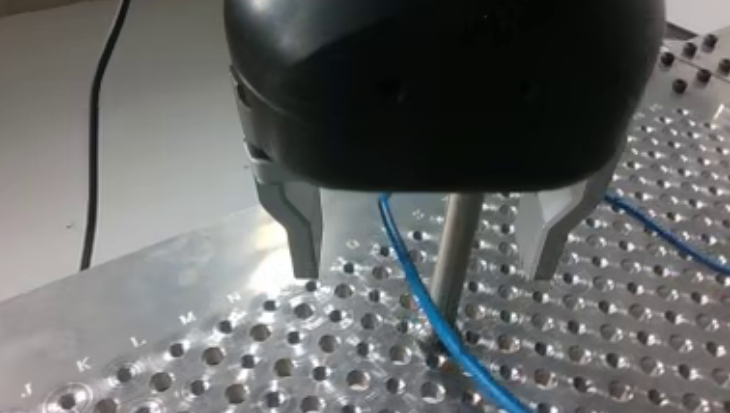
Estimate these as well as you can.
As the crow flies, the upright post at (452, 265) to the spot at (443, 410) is 0.054 m.
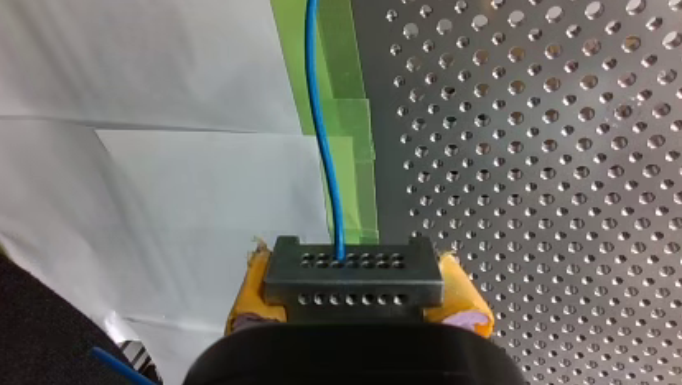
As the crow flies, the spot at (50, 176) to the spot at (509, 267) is 0.415 m.
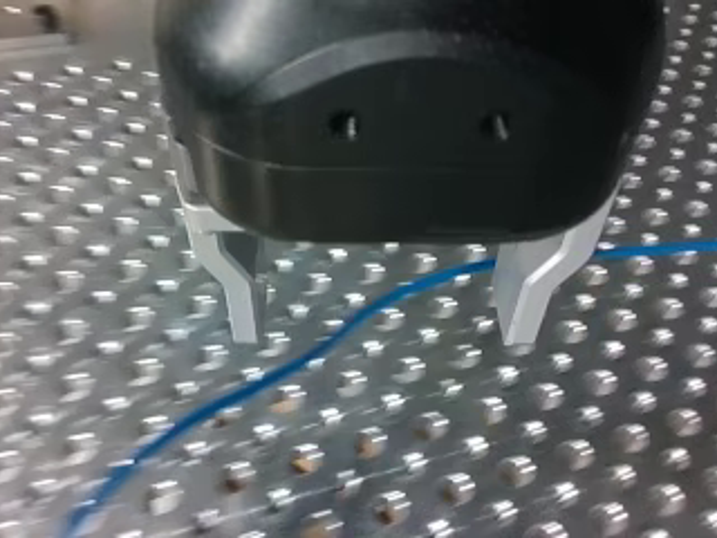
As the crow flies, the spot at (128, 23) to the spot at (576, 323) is 0.233 m.
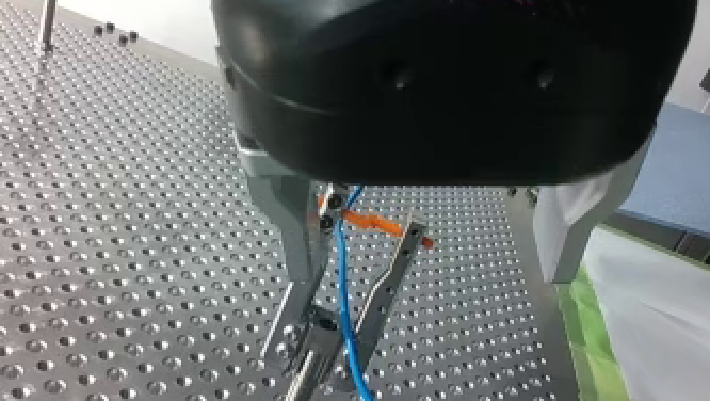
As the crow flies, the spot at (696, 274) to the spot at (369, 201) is 0.448 m.
